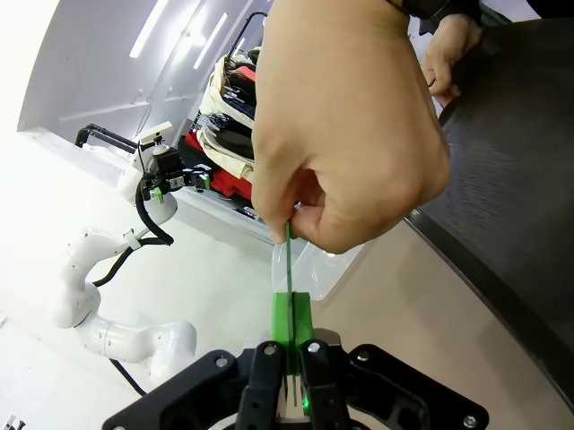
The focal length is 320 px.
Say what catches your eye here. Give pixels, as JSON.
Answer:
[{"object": "PCB", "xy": [288, 255]}]

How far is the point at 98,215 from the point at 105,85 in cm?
149.3

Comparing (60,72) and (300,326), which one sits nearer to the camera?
(300,326)

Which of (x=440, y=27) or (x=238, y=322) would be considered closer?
(x=440, y=27)

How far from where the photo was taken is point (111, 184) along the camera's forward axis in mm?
1661

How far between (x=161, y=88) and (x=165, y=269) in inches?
119.22

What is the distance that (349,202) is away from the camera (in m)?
0.14

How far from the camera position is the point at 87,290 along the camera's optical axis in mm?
793

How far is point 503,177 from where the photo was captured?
0.823ft

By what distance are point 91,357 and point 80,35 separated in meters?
2.58

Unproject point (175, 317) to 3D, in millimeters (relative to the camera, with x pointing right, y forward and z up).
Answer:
(-732, 1977, -622)

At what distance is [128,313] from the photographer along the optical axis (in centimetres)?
198.3

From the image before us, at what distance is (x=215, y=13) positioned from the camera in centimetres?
408.0

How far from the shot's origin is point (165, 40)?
3130mm

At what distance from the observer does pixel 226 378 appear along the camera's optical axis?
0.10 meters

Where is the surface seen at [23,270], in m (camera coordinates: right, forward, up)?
(-2.023, 1.881, -0.364)

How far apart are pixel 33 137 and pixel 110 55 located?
1.10 meters

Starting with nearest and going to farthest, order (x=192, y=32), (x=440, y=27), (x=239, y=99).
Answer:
(x=440, y=27)
(x=239, y=99)
(x=192, y=32)
